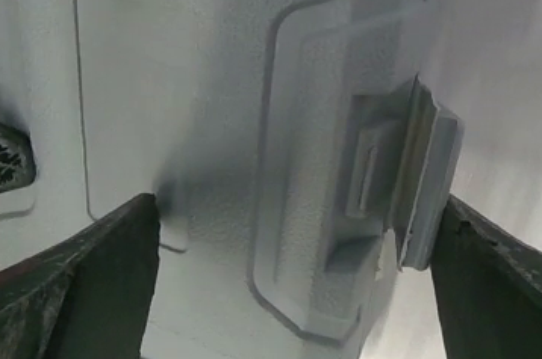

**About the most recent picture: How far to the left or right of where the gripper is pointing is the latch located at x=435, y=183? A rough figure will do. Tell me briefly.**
3 cm to the right, more or less.

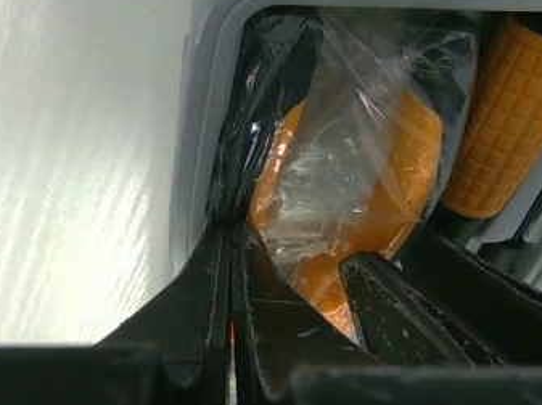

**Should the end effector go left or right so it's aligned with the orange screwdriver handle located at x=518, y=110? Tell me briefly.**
My answer: right.

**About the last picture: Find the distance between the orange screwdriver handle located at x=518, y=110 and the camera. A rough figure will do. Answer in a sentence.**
It's 13 cm away.

